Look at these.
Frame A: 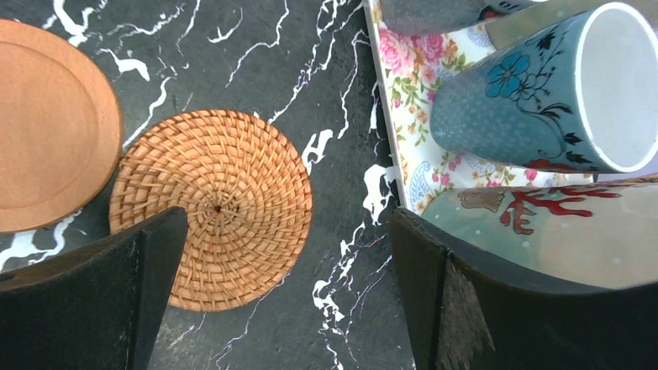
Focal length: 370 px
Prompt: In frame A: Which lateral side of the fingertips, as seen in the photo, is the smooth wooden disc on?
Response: left

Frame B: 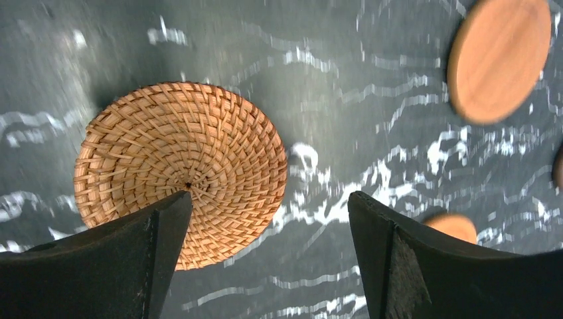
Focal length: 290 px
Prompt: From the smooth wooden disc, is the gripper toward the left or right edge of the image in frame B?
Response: left

